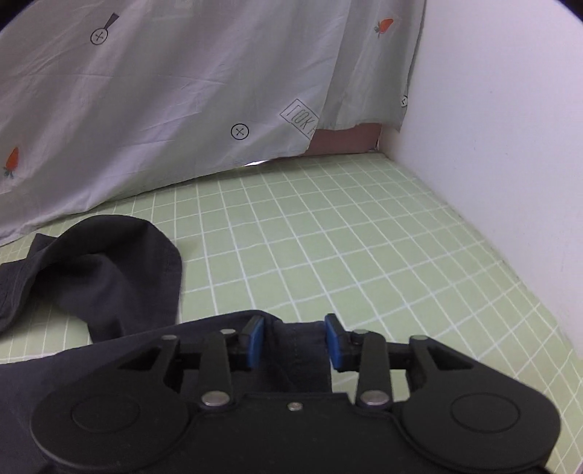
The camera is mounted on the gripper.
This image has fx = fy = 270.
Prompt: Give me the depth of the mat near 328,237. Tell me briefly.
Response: About 13.4in.

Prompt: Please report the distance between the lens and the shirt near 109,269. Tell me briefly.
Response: That's 9.3in.

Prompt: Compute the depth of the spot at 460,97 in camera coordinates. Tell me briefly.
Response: About 12.5in.

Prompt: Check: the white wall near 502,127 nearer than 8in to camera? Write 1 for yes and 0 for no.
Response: 0

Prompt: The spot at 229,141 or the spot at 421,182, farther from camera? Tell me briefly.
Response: Looks like the spot at 421,182.

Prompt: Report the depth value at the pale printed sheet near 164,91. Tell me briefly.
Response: Roughly 11.7in.

